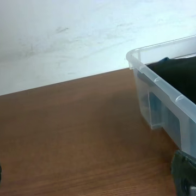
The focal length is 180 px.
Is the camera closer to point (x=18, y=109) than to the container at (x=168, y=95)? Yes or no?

no

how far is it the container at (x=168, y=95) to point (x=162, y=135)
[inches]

5.9 inches or so.

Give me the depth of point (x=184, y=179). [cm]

Estimated at 8.6 centimeters.

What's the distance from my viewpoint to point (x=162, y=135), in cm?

It's 33.1 centimeters away.

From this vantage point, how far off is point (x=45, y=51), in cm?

About 57.8 centimeters.

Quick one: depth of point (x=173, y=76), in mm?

Somewhere near 252 millimeters.

